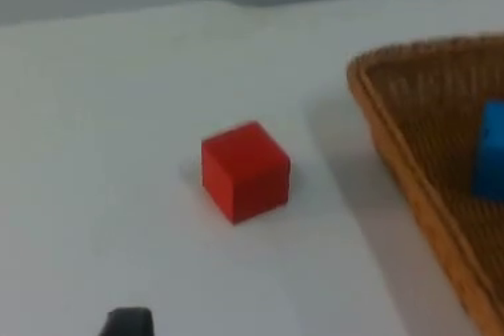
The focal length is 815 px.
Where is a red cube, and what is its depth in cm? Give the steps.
Position in the image: (245, 172)
Endpoints: (229, 130), (262, 213)
Size in the image = sqrt((262 - 229)^2 + (213 - 130)^2) = 89 px
Real size: about 6.5 cm
Distance = focal length * real size / size in the image = 815 * 6.5 / 89 = 59.5 cm
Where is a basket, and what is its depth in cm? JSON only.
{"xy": [436, 228], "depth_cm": 51.8}
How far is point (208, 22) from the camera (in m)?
0.800
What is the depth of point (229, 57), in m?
0.753
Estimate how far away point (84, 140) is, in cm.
67.0
